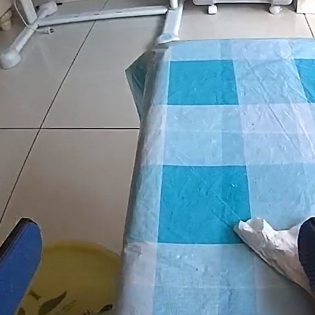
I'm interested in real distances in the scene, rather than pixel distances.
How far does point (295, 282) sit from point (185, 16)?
3.806ft

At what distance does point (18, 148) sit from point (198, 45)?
0.712 metres

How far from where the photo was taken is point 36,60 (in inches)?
45.24

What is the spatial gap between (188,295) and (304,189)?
9.9 cm

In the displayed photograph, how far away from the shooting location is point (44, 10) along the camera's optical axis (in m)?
1.343

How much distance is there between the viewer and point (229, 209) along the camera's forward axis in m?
0.210

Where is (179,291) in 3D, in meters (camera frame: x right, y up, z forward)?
(0.011, -0.074, 0.181)

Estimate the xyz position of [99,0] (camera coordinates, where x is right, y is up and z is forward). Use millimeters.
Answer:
(-249, 660, 1367)

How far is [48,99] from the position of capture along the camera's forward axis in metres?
1.000

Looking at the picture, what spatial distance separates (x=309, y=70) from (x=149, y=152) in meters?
0.158

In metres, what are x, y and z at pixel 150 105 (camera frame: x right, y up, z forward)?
(-0.006, 0.041, 0.274)

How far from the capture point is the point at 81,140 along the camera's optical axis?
0.875m

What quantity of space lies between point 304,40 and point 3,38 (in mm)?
1325

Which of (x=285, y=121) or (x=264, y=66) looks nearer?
(x=285, y=121)

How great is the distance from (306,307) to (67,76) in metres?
1.023

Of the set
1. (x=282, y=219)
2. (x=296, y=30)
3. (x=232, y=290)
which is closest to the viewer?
(x=232, y=290)

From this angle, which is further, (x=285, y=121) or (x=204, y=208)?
(x=285, y=121)

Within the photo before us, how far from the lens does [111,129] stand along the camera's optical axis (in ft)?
2.899

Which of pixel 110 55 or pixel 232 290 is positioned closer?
pixel 232 290

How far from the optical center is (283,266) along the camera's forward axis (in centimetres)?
17.5

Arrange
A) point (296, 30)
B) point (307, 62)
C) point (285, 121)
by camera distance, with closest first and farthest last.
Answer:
point (285, 121), point (307, 62), point (296, 30)

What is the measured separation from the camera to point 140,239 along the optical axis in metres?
0.203

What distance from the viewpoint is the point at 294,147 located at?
232 mm
